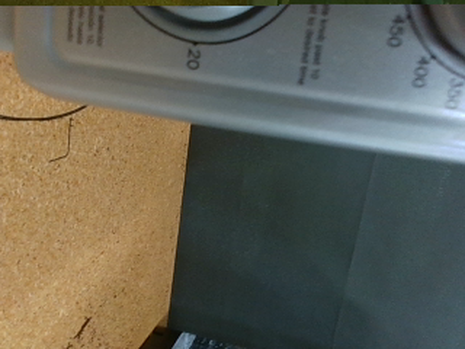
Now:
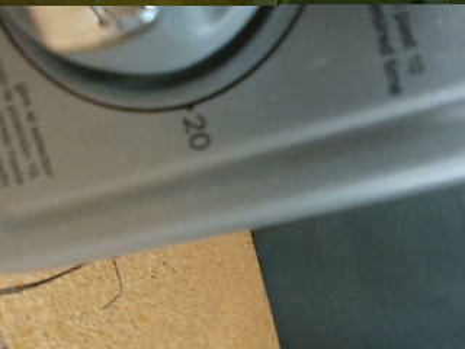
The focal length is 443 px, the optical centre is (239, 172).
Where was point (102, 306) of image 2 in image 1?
[49, 159]
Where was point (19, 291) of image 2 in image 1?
out of view
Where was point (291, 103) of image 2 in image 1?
[248, 66]
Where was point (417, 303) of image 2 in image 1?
[297, 263]
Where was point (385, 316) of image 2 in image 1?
[268, 265]
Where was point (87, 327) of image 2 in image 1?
[32, 170]
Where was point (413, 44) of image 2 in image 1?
[318, 63]
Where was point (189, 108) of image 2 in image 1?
[194, 44]
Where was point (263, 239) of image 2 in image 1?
[196, 167]
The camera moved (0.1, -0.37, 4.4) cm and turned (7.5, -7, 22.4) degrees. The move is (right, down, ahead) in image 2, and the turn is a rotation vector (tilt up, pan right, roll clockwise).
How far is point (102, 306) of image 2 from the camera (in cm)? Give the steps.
Same point in image 1: (49, 159)
Lens distortion: small
Corrected for the turn = (49, 159) rotated by (-7.5, 7, -22.4) degrees = (127, 276)
Shift in y = 276 − 306 = -30 px
Pixels from centre = 276 − 172 = 104 px
Depth = (focal length × move down − pixels from centre × move ahead) ÷ shift = (443 × (-0.37) − 104 × 4.4) ÷ (-30) = (-163.91 − 457.6) ÷ (-30) = -621.51 ÷ (-30) = 20.7 cm
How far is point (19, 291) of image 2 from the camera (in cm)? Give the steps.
Same point in image 1: out of view, so can't triangulate
Estimated depth ≈ 16.8 cm
